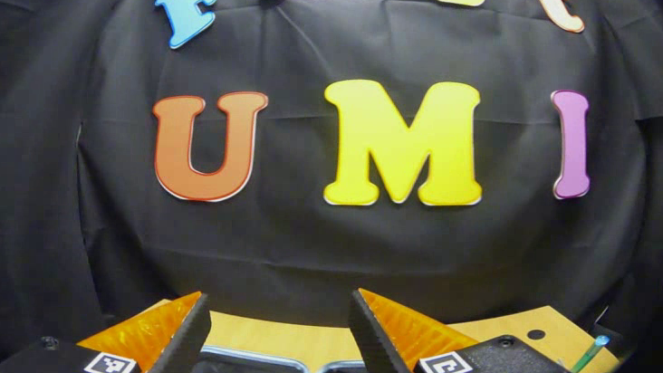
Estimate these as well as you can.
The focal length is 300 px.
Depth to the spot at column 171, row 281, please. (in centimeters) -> 62.7 cm
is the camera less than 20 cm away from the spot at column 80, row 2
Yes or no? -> no
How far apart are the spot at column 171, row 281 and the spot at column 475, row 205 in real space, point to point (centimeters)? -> 75.9 cm
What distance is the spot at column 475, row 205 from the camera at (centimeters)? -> 56.0 cm
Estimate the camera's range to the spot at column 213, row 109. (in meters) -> 0.602 m
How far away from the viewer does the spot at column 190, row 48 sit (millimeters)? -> 601 mm
